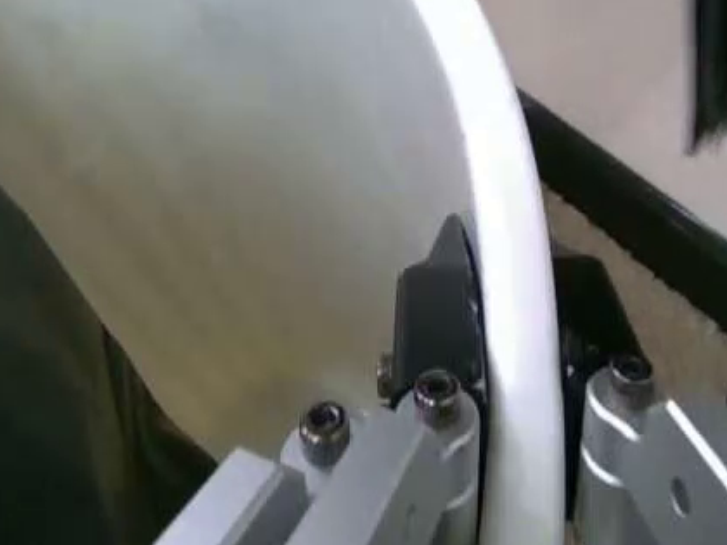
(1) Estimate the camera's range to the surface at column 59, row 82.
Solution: The camera is 20.6 centimeters from the surface at column 59, row 82.
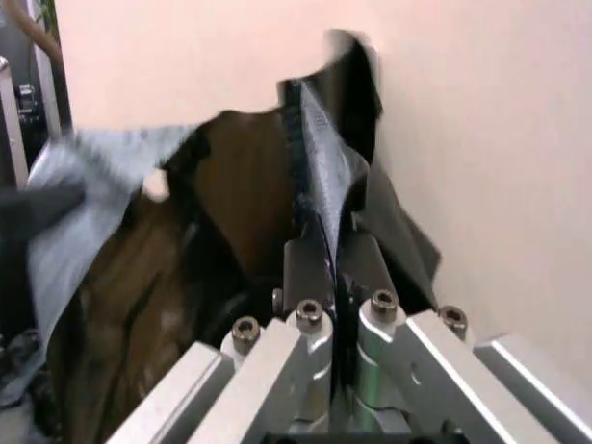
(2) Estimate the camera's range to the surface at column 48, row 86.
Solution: The camera is 119.4 centimeters from the surface at column 48, row 86.
